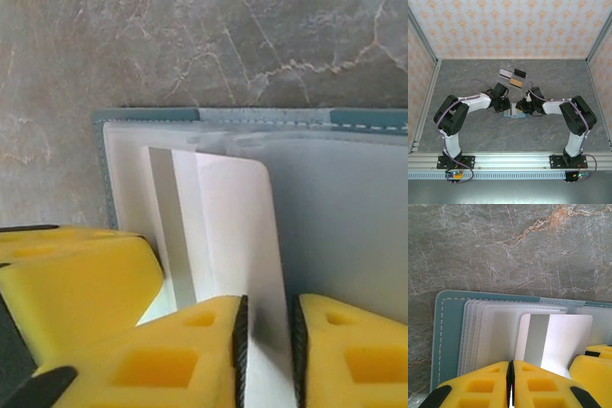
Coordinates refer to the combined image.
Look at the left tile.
From fingertips to the white card located at <230, 217>, what's the distance?
[A] 0.8 inches
[B] 0.4 inches
[C] 0.2 inches
A
